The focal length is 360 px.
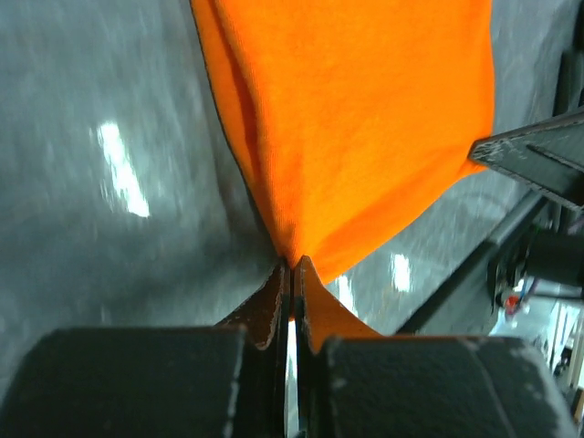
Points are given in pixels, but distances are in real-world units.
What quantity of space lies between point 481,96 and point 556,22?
228 millimetres

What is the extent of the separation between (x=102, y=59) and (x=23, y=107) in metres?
0.02

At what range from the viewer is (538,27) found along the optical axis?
1.141 feet

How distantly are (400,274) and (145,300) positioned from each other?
17.3cm

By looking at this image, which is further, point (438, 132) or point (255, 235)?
point (438, 132)

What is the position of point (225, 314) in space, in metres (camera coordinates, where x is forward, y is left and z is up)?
(0.147, 0.029, -0.038)

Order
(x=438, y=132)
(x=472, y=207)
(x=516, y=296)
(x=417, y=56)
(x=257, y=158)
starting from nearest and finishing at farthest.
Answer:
1. (x=257, y=158)
2. (x=417, y=56)
3. (x=438, y=132)
4. (x=472, y=207)
5. (x=516, y=296)

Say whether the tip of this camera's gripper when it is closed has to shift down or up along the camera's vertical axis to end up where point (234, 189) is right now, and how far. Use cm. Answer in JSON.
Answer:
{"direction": "up", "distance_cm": 3.1}

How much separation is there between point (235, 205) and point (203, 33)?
0.200 feet

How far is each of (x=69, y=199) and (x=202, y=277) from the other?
53 mm

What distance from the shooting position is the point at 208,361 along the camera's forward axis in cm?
3.2

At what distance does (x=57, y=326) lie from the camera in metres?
0.10

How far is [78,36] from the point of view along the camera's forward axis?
95 millimetres

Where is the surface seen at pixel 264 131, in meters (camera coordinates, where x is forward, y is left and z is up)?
(0.130, 0.012, 0.032)

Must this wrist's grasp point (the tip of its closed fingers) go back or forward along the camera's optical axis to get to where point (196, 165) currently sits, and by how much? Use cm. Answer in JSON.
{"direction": "back", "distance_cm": 2.4}

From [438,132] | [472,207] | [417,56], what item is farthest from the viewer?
[472,207]

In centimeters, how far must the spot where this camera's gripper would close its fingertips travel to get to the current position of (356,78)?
8.9

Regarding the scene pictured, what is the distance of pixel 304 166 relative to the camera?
0.15 m

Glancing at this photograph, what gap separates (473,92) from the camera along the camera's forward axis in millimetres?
246

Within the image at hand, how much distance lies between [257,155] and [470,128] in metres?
0.19

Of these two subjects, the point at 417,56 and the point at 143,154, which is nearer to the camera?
the point at 143,154

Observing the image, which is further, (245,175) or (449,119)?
(449,119)

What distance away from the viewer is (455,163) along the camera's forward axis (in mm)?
250

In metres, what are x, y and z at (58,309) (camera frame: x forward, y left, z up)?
(0.104, 0.070, -0.026)

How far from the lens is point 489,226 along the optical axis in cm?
35.4

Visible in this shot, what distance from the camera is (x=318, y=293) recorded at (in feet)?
0.33

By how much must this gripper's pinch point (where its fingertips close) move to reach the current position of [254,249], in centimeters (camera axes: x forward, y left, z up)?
(0.2, 1.6, 0.6)
